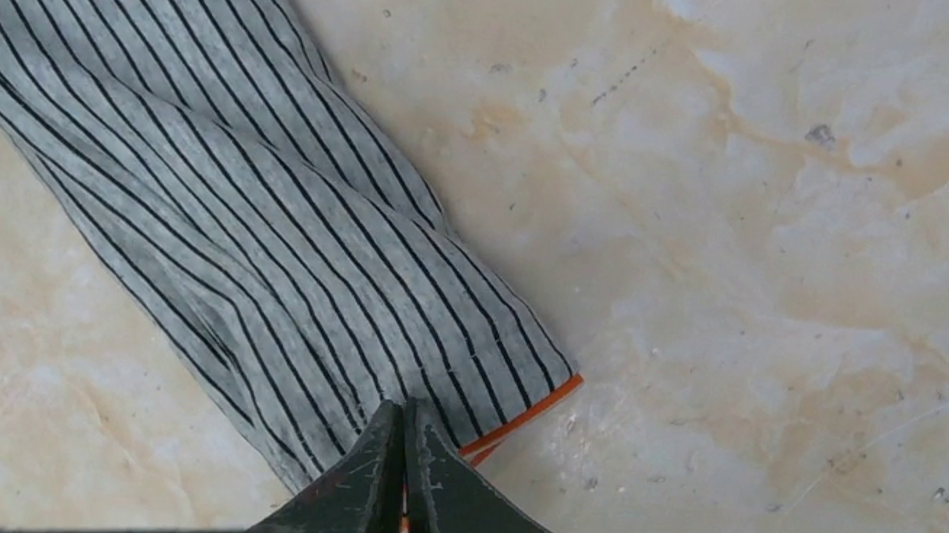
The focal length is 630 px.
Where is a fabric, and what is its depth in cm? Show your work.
Pixel: (253, 208)
Opposite edges: (108, 266), (335, 78)
Span in the image = √((335 − 108)² + (266 − 78)²) = 295 px
True span ≈ 8.2 cm
Distance = focal length × true span / span in the image = 630 × 8.2 / 295 = 17.5 cm
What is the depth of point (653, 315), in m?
0.172
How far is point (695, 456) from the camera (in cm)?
17.5
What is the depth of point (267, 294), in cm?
16.5
